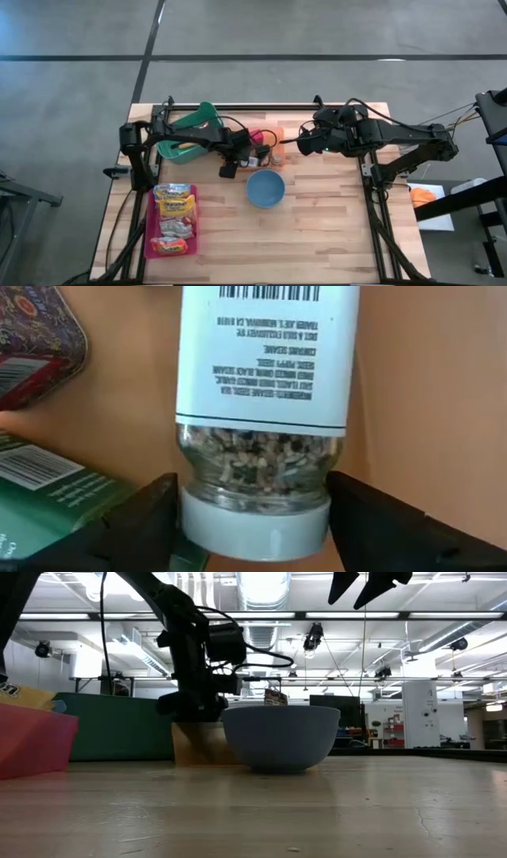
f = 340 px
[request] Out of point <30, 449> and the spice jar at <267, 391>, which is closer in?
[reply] spice jar at <267, 391>
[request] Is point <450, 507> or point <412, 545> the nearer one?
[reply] point <412, 545>
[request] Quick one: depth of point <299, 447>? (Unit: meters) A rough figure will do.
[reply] 0.08
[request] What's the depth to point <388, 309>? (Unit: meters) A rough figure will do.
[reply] 0.12
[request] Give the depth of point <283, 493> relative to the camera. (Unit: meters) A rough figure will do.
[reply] 0.09
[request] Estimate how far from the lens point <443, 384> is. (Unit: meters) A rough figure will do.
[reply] 0.12
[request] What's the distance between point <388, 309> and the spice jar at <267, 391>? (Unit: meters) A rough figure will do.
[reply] 0.07
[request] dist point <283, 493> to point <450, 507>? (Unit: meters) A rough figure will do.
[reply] 0.08
